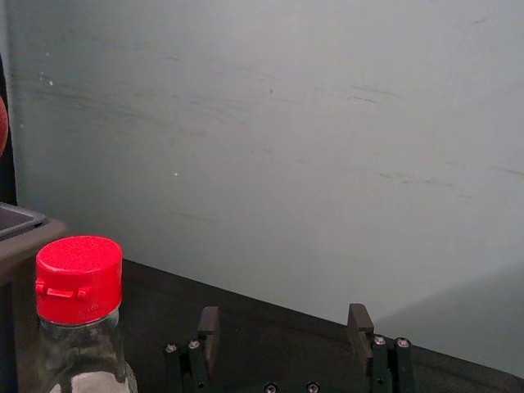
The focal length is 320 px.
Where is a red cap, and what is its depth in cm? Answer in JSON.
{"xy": [79, 268], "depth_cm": 10.9}
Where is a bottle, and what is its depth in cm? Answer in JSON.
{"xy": [80, 359], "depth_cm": 12.1}
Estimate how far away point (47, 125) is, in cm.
74.3
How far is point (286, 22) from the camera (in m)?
0.576
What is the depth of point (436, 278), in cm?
63.5
